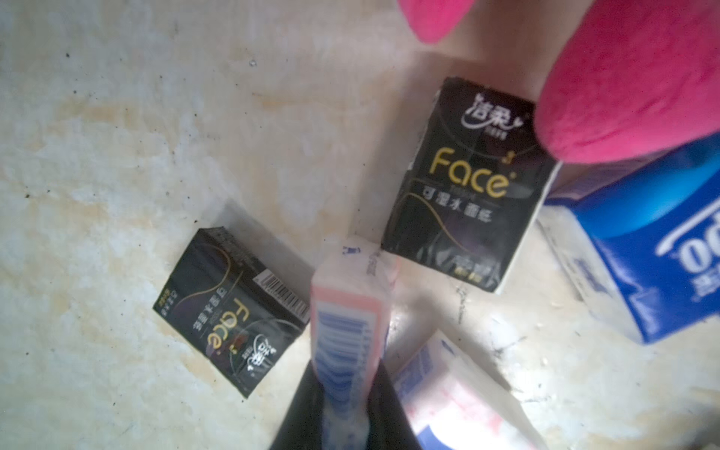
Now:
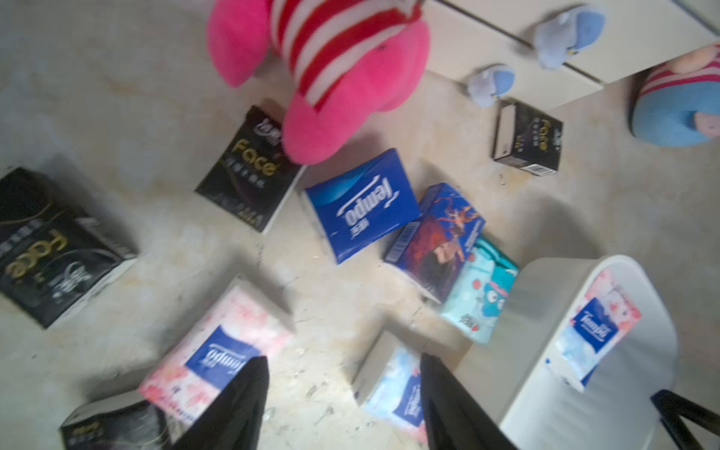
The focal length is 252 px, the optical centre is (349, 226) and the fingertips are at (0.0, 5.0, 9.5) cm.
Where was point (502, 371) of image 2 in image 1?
out of view
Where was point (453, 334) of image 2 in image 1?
out of view
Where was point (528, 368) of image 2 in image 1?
out of view
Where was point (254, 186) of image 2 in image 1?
[476, 223]
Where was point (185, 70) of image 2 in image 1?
[338, 49]
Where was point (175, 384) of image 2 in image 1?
out of view
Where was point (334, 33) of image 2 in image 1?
out of view
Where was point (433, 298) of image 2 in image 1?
out of view
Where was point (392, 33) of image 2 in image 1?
out of view
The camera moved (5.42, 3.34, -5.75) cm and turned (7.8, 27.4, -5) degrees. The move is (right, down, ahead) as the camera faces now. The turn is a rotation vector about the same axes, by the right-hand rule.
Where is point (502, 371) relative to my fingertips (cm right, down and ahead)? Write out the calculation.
Match in image 1: out of view, so can't triangulate
Depth by eye ≈ 19.6 cm
Right of the camera ≈ 12.0 cm
Down from the camera ≈ 10.6 cm
Offset = (right, down, depth) - fingertips = (12.0, 10.6, 19.6) - (0.0, 5.0, 9.5) = (12.0, 5.6, 10.1) cm
Would closing now pinch that exact spot? no
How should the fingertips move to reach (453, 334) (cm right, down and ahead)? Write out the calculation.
Match in image 1: out of view, so can't triangulate
Depth by eye ≈ 23.6 cm
Right of the camera ≈ 9.9 cm
Down from the camera ≈ 9.5 cm
Offset = (right, down, depth) - fingertips = (9.9, 9.5, 23.6) - (0.0, 5.0, 9.5) = (9.9, 4.5, 14.1) cm
Would closing now pinch that exact spot? no
